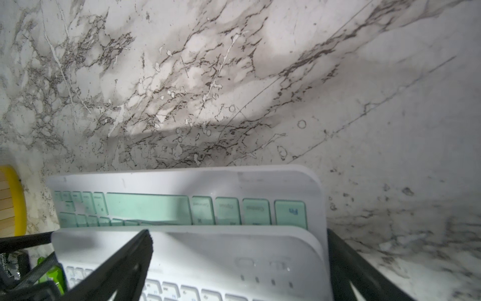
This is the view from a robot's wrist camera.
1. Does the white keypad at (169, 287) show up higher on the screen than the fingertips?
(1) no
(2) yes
1
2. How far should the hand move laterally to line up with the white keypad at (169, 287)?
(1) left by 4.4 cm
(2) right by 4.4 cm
1
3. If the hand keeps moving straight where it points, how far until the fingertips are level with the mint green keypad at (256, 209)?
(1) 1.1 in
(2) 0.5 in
2
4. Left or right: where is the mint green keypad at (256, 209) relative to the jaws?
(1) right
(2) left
1
